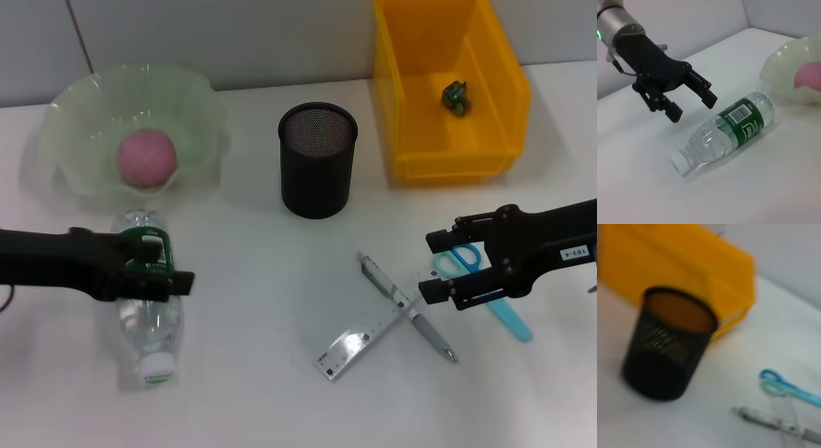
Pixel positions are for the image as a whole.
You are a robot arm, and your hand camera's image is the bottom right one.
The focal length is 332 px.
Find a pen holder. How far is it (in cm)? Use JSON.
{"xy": [669, 344], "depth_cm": 31.9}
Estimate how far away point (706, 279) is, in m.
0.411
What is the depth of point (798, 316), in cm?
72.2
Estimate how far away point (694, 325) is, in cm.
38.3
